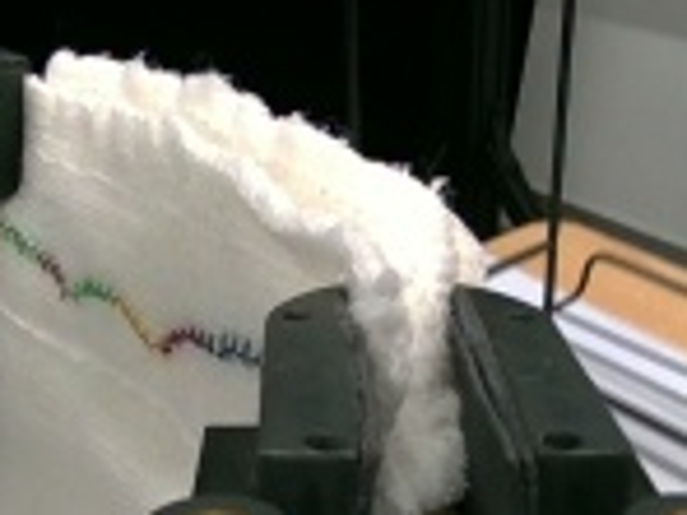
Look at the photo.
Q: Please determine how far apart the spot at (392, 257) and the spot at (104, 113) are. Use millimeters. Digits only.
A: 78
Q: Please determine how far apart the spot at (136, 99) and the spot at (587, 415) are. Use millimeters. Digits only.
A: 106
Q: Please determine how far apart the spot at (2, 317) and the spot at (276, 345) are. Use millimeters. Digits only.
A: 106
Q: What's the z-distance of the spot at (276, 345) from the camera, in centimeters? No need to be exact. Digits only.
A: 9
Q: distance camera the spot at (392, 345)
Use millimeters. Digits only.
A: 96
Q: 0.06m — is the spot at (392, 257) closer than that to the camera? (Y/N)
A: N
